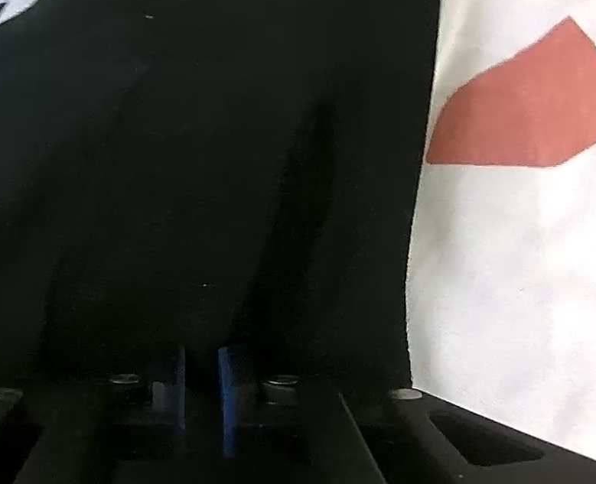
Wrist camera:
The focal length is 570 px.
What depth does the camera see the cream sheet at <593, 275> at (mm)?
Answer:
about 162 mm
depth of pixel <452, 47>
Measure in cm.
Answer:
about 20.6 cm
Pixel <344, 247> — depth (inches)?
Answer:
about 6.3 in
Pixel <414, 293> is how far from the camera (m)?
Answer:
about 0.177 m
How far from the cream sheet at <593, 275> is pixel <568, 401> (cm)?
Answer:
about 3.9 cm
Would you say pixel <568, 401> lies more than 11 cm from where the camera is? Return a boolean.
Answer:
true
